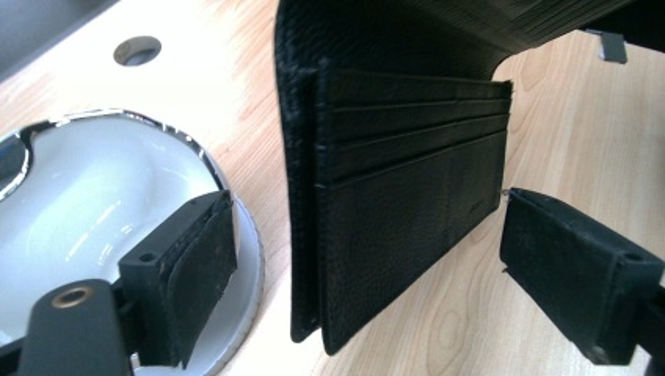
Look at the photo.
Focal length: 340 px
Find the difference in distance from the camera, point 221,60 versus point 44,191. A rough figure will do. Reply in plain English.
How much farther point 221,60 is than point 44,191 from the camera: 17 centimetres.
